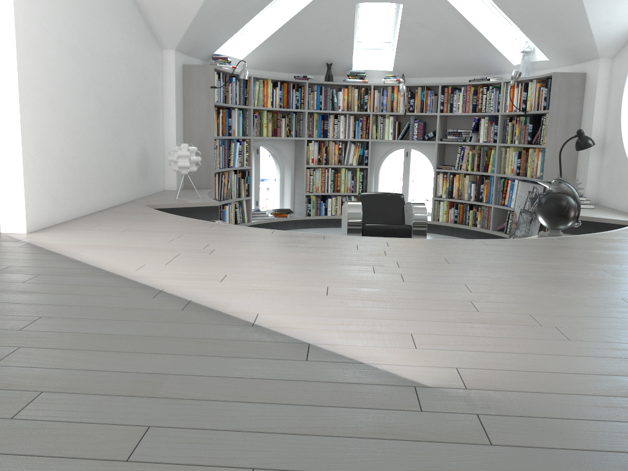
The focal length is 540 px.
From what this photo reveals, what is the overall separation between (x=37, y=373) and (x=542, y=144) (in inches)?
226

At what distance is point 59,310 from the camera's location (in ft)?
6.43

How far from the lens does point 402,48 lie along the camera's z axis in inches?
287

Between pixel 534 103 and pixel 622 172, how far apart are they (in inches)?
56.4

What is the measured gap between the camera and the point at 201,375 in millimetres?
1476

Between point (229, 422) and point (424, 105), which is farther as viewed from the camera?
point (424, 105)

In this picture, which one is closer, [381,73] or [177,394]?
[177,394]

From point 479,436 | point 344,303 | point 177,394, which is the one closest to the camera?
point 479,436

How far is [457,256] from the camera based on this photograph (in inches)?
119

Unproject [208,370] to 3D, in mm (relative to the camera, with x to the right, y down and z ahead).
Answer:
(-294, 419, 1509)

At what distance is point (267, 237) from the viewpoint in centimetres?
343

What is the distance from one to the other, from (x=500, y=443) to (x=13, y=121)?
319 centimetres

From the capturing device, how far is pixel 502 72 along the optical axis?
7.04m

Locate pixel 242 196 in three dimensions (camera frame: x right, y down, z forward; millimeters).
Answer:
(-918, -291, 6981)

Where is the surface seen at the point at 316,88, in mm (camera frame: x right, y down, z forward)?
(38, -1809, 7532)

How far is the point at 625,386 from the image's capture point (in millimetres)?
1475

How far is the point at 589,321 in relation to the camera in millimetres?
2001

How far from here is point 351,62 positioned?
7610 mm

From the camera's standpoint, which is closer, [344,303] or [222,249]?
[344,303]

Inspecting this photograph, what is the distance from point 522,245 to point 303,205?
14.9 ft

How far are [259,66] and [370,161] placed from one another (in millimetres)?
2020

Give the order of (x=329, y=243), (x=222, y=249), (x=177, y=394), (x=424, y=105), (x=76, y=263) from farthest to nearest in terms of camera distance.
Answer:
1. (x=424, y=105)
2. (x=329, y=243)
3. (x=222, y=249)
4. (x=76, y=263)
5. (x=177, y=394)

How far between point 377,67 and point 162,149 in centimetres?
349
